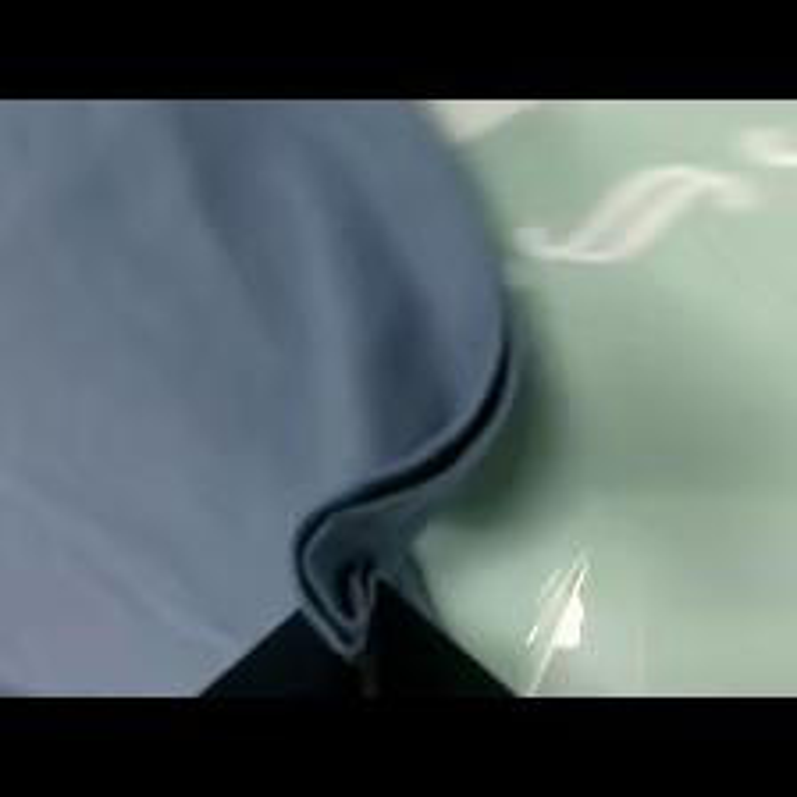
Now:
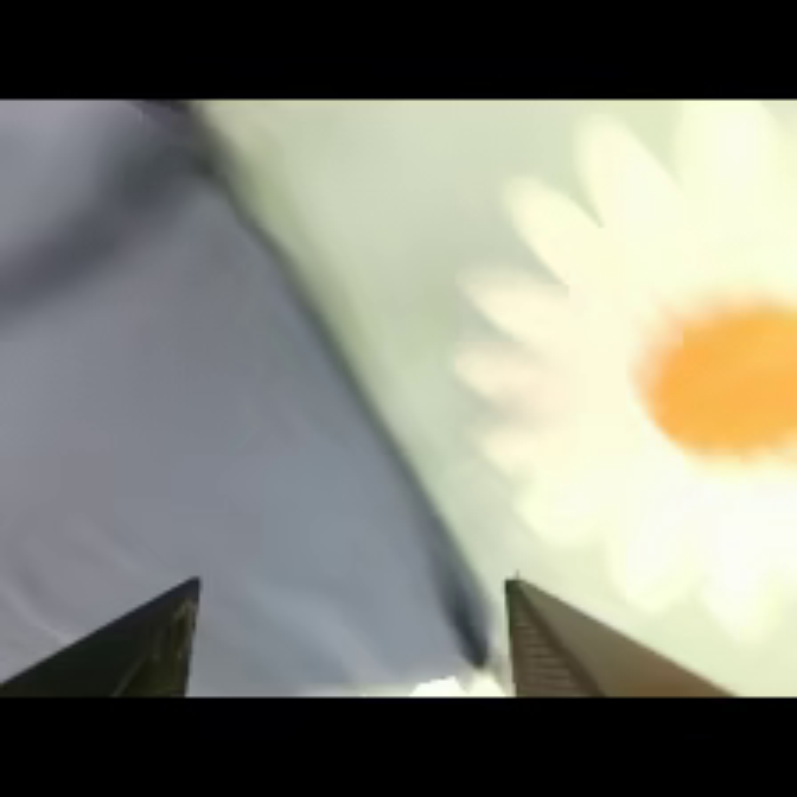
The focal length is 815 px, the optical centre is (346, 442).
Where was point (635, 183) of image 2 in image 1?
out of view
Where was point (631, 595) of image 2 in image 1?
out of view
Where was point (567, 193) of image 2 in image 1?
out of view
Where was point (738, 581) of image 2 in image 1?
out of view
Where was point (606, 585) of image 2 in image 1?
out of view
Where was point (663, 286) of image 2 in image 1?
out of view
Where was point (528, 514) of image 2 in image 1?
out of view
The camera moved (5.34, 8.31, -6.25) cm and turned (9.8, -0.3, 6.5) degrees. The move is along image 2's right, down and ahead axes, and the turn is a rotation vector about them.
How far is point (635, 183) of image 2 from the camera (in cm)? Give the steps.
Match in image 1: out of view, so can't triangulate
Depth by eye ~ 17.2 cm
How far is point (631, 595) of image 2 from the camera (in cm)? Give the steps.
Match in image 1: out of view, so can't triangulate
Depth by eye ~ 21.2 cm
